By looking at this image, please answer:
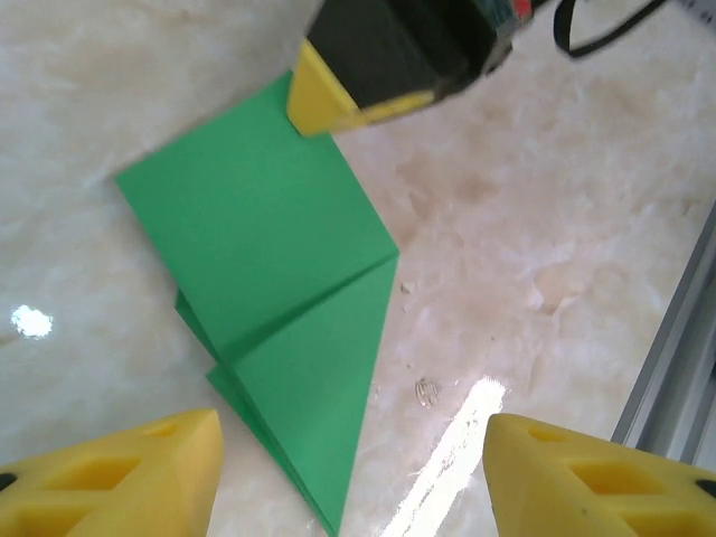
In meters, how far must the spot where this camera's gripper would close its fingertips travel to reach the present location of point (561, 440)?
0.040

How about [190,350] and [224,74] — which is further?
[224,74]

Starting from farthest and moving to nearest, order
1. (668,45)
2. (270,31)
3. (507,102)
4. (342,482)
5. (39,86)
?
1. (668,45)
2. (507,102)
3. (270,31)
4. (39,86)
5. (342,482)

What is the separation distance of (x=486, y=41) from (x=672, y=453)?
0.262 m

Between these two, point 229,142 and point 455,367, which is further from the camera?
point 455,367

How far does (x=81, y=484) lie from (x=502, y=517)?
0.075 metres

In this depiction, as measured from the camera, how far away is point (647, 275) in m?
0.299

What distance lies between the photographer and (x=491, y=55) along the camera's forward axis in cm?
15.4

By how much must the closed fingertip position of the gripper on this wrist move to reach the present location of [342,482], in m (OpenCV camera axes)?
(-0.004, 0.055, 0.092)

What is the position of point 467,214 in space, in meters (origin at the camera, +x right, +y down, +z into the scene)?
(0.073, -0.037, 0.277)

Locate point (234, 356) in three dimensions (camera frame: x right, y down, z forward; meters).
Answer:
(-0.050, 0.036, 0.188)

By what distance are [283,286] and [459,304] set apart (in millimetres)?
111

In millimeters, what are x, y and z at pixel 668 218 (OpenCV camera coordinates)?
(235, -40, 322)

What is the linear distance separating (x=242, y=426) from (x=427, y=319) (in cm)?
11.2

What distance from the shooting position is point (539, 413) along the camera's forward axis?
245 millimetres

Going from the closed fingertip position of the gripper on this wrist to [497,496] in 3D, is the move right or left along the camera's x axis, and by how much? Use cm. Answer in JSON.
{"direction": "right", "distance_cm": 2.8}

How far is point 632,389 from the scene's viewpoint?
267 millimetres

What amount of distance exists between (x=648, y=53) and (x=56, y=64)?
0.456 m

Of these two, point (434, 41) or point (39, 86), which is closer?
point (434, 41)

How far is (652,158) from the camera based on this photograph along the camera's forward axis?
340 millimetres

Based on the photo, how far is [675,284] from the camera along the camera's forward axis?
0.993 feet

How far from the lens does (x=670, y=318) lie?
0.959 feet

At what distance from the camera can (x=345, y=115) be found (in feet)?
0.574

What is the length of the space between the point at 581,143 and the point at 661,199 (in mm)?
74

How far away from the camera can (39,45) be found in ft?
0.791

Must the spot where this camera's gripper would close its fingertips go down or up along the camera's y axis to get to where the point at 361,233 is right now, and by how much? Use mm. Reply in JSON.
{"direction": "up", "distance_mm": 52}

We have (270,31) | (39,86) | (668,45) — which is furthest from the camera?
(668,45)
